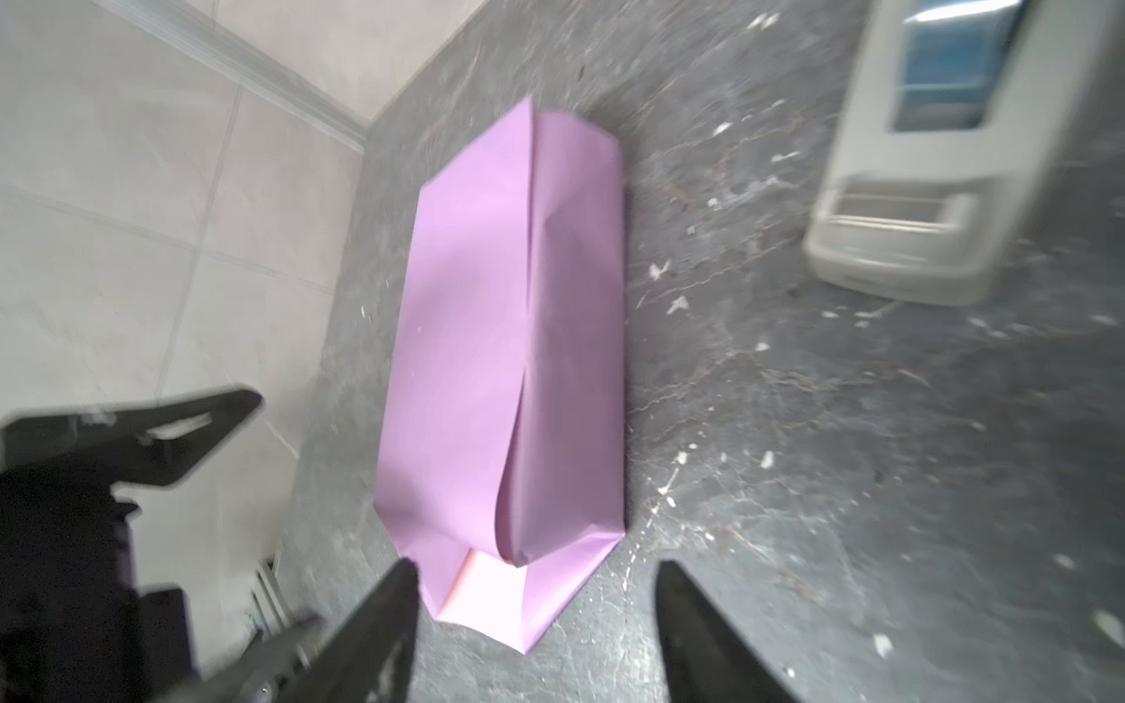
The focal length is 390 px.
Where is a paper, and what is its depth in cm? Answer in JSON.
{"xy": [488, 334], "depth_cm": 18.4}
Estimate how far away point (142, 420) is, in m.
0.161
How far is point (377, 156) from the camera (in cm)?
62.4
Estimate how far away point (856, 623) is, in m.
0.135
